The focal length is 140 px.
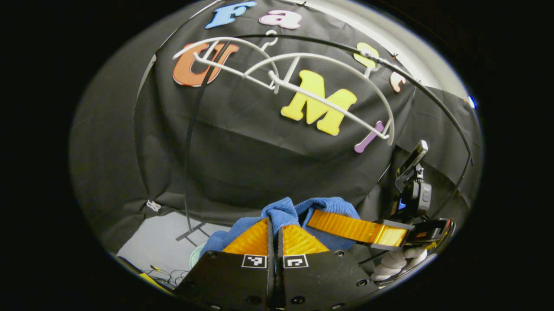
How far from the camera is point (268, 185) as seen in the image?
2.585 feet

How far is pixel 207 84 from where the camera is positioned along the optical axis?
479 millimetres

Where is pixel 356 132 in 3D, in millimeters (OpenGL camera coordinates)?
(446, 166, -658)

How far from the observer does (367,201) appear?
83.3cm

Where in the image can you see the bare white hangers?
(303, 82)

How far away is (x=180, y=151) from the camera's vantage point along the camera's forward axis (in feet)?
2.120

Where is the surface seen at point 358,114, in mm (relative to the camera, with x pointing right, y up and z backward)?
(446, 271, -617)

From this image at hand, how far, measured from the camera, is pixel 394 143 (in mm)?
659

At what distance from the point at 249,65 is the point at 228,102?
21.6 centimetres

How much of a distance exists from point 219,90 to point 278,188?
2.208 ft

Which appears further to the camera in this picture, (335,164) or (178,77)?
(335,164)

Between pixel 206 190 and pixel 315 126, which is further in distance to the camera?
pixel 206 190

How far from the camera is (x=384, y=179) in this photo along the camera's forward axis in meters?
0.758

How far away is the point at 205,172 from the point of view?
0.715 metres

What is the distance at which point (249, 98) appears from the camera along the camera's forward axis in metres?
0.551

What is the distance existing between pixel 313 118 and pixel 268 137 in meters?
0.235

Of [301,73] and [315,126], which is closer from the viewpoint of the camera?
[301,73]

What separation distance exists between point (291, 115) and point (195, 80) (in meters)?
0.493
